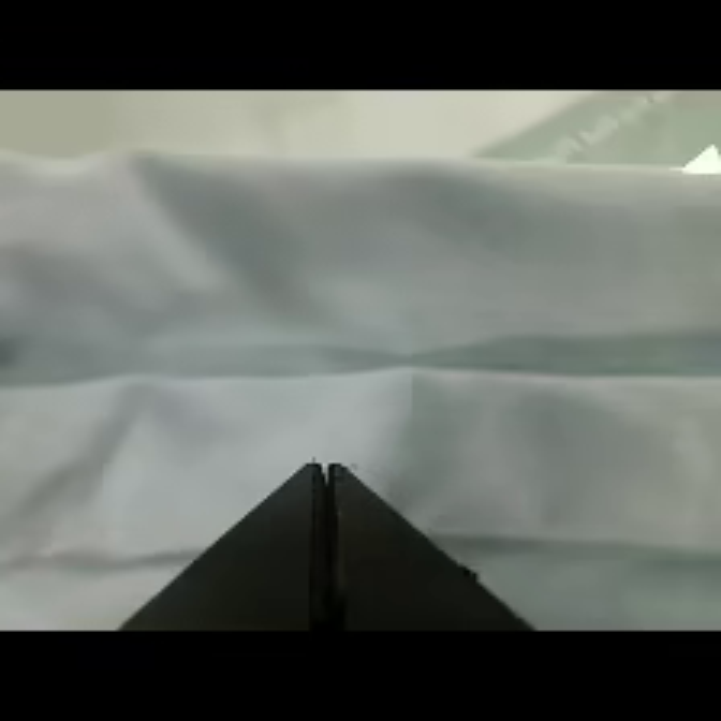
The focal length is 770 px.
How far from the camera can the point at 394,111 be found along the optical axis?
291mm

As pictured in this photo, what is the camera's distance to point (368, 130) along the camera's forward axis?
0.283 metres

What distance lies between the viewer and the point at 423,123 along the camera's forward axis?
30.2 centimetres

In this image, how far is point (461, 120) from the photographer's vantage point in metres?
0.315

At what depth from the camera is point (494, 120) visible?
32.7 cm

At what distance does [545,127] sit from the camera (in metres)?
0.347

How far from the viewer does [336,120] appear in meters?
0.273

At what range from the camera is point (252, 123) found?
9.94 inches
